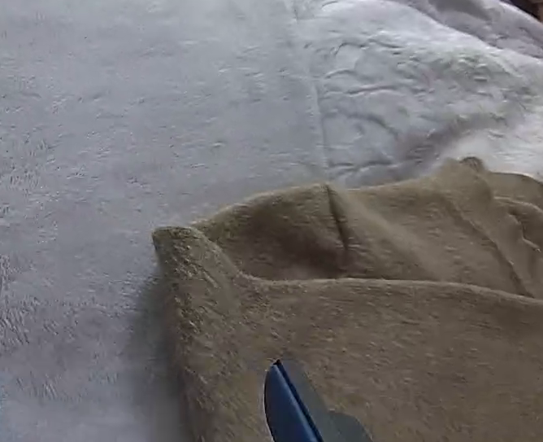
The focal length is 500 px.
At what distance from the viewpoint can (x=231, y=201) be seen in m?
0.204

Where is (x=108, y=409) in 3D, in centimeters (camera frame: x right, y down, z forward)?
(-4.6, 5.6, 13.6)

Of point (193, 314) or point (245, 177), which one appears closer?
point (193, 314)

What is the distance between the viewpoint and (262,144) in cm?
23.1

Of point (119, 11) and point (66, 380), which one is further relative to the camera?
point (119, 11)

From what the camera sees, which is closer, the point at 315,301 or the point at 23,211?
the point at 23,211

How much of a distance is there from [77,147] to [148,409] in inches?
4.04

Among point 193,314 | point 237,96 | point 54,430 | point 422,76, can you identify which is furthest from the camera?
point 422,76

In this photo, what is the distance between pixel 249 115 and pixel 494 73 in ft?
0.777

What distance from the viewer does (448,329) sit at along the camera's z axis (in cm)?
20.1

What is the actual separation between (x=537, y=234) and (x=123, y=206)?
235mm

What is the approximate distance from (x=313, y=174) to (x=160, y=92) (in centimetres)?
8.0

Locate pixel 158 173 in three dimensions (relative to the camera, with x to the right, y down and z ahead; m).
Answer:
(-0.044, -0.019, 0.195)

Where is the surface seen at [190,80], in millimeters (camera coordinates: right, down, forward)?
(-37, -67, 233)

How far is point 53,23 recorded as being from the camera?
21.2 centimetres

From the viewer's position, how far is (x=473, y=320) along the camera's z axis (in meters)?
0.211

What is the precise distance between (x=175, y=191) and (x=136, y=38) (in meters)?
0.094

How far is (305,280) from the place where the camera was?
0.194m

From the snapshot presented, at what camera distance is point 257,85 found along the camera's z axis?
25.3 centimetres

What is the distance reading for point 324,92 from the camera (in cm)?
27.5

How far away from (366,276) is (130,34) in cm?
16.0

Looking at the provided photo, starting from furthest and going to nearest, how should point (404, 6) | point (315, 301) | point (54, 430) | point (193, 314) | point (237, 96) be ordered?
1. point (404, 6)
2. point (237, 96)
3. point (315, 301)
4. point (193, 314)
5. point (54, 430)

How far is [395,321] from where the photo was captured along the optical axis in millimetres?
192
